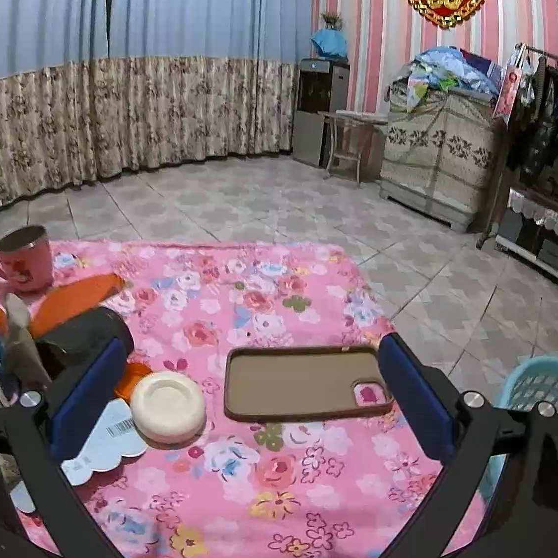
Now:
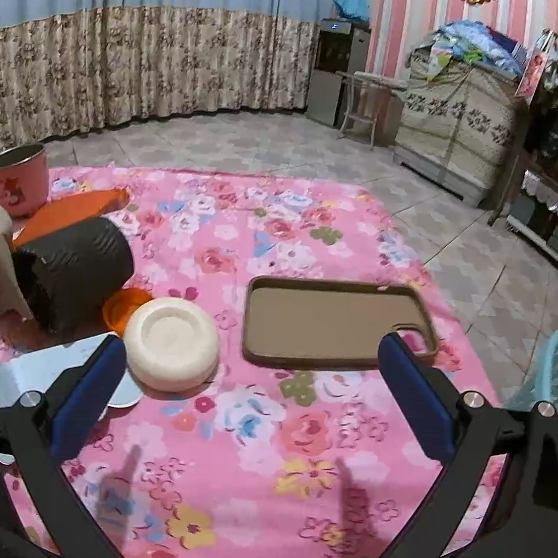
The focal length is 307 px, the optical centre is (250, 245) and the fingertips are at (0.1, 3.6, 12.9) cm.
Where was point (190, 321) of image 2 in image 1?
[182, 390]
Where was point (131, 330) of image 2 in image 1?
[135, 398]
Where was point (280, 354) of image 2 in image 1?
[254, 412]
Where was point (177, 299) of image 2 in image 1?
[171, 371]
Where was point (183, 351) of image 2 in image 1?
[178, 413]
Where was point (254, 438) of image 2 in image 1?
[235, 476]
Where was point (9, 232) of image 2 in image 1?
[29, 322]
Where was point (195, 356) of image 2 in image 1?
[187, 416]
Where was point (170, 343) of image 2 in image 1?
[167, 407]
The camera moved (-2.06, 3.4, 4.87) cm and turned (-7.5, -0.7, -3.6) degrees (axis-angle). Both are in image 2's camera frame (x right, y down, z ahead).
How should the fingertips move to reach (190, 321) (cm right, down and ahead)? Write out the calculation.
Match in image 1: (182, 390)
Lens distortion: too large to triangulate
Estimated depth ≈ 18.2 cm
Right of the camera ≈ -3.7 cm
Down from the camera ≈ 4.7 cm
Offset = (right, down, depth) − fingertips = (-3.7, 4.7, 18.2) − (0.1, 3.6, 12.9) = (-3.8, 1.1, 5.3) cm
Between the fingers? no
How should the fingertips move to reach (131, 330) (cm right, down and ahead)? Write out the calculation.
Match in image 1: (135, 398)
Lens distortion: too large to triangulate
Estimated depth ≈ 16.9 cm
Right of the camera ≈ -7.1 cm
Down from the camera ≈ 5.1 cm
Offset = (right, down, depth) − fingertips = (-7.1, 5.1, 16.9) − (0.1, 3.6, 12.9) = (-7.2, 1.5, 4.0) cm
Between the fingers? no
